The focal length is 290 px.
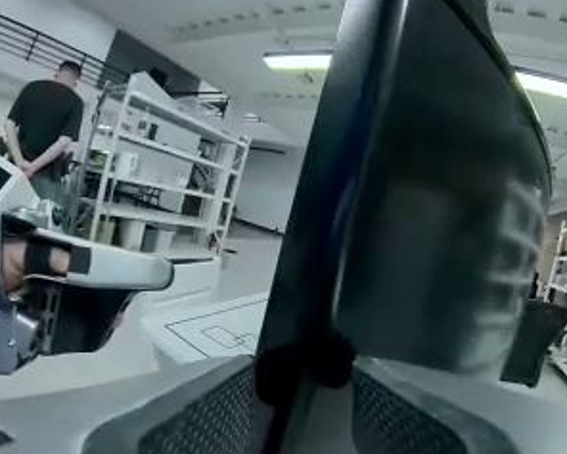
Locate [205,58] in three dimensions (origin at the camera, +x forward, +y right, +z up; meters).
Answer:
(3.502, -1.070, 2.255)

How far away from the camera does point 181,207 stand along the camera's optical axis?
17.083 feet

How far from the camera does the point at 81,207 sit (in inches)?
115.76

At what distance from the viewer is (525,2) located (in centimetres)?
124.8

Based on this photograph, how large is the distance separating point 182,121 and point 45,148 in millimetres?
1949

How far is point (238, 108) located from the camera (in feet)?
15.27

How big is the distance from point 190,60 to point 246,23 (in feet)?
4.85

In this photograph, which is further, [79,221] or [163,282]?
[79,221]

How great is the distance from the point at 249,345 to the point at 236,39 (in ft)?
10.48

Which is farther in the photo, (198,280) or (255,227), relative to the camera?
(255,227)

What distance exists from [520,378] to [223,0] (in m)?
3.94

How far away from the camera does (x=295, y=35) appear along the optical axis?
2434 mm

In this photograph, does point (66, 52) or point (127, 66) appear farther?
point (127, 66)

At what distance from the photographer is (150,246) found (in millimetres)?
3354

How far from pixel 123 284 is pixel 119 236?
10.656ft

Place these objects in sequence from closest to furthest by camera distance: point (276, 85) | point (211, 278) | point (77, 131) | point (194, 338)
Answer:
point (194, 338), point (211, 278), point (77, 131), point (276, 85)

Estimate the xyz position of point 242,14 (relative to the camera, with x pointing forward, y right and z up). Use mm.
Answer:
(2506, -444, 2138)

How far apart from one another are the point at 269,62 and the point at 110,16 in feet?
6.83

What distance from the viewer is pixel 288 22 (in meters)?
2.32

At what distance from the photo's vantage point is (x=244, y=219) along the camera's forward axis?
567.3cm

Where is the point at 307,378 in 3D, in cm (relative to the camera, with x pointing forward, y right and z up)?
(10.5, 0.9, -5.9)

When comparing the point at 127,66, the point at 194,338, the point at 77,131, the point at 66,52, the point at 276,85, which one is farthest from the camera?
the point at 127,66

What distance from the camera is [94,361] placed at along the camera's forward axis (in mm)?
1482
